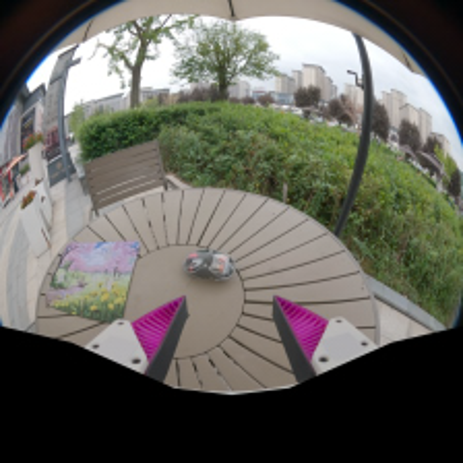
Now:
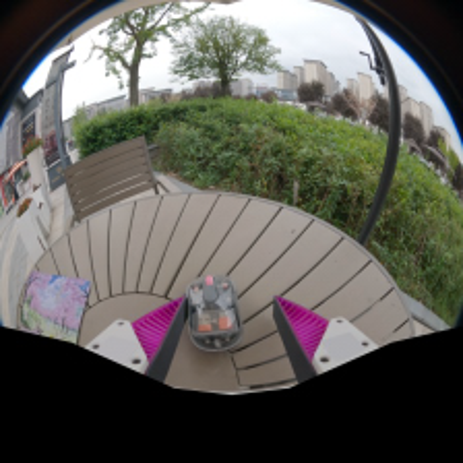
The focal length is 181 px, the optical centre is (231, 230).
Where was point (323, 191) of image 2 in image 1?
[309, 192]
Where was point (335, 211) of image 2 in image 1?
[320, 211]
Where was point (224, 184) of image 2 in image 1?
[220, 185]
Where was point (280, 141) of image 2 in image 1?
[272, 147]
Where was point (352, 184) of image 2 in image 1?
[334, 188]
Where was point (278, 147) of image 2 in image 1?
[270, 153]
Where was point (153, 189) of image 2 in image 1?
[163, 186]
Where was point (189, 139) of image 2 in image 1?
[189, 142]
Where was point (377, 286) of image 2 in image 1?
[329, 248]
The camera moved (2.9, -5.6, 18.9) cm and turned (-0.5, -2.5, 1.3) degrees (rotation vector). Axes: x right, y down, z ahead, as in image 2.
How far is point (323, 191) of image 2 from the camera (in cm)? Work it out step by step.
In image 1: (309, 192)
Lens distortion: too large to triangulate
Depth ≈ 131.3 cm
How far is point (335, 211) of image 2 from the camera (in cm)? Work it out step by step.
In image 1: (320, 211)
Lens distortion: too large to triangulate
Depth ≈ 136.9 cm
